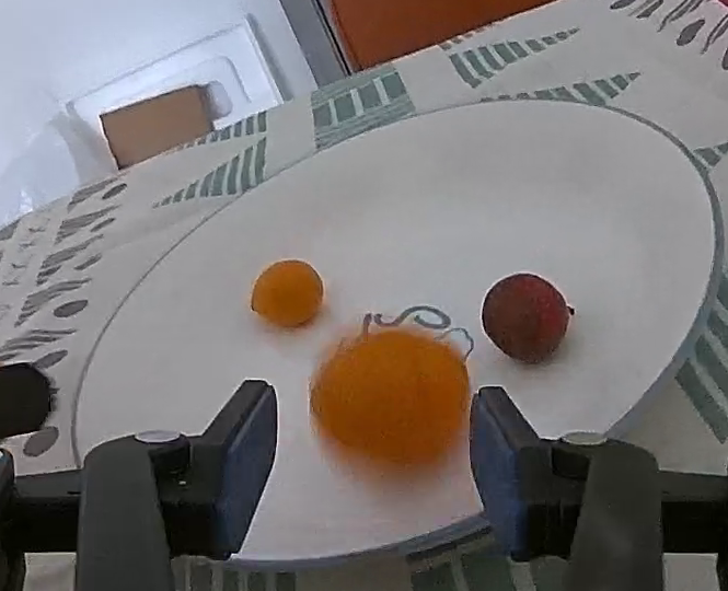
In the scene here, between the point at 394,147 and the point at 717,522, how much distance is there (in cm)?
24.9

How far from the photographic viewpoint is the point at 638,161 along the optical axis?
9.73 inches

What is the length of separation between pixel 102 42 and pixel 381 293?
1.578 m

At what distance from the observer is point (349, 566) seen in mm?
212

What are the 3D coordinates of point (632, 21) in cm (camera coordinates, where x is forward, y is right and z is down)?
(40.6, 14.5, -14.5)

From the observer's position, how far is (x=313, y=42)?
1.679 m

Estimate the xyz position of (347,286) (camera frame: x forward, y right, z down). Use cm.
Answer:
(30.5, -0.6, -0.3)

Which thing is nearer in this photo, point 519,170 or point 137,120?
point 519,170

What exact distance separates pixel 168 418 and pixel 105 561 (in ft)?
0.657

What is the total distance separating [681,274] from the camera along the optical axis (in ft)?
0.669

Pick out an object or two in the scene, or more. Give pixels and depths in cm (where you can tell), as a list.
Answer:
- small orange fruit (287,291): 29.3 cm
- blurred orange (393,398)
- dark red fruit (524,319): 22.9 cm
- plate (621,185): 25.1 cm

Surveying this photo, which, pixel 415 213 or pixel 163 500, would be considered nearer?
pixel 163 500

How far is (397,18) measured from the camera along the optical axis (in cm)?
65.6

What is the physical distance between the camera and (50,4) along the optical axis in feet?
5.264

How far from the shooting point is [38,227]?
51.9 cm

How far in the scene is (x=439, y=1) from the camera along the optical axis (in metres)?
0.663

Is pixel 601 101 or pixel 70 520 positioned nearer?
pixel 70 520
